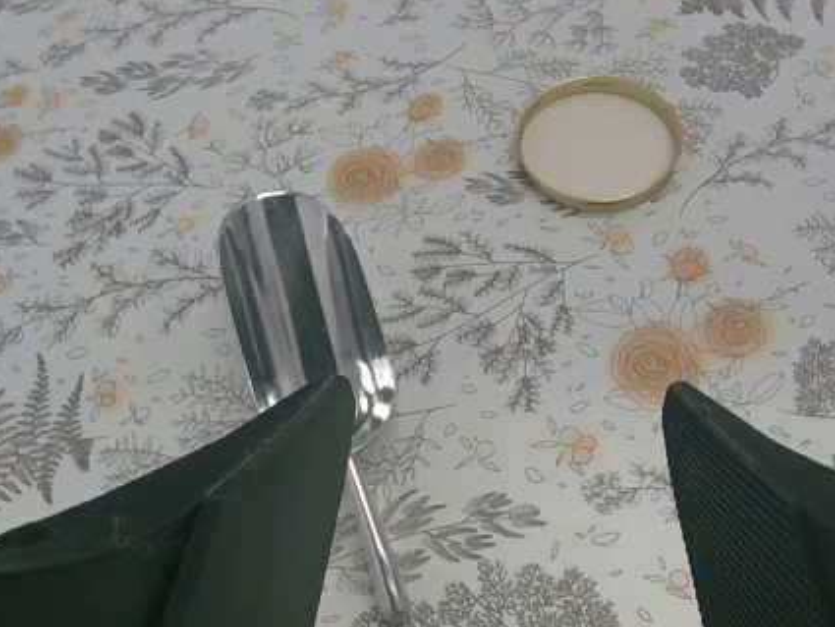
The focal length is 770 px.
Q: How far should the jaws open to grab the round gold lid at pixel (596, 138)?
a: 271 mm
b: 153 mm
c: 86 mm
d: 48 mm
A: c
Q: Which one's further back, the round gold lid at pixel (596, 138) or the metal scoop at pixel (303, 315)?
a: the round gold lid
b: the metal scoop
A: a
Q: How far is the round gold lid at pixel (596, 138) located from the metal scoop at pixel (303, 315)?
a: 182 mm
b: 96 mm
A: a
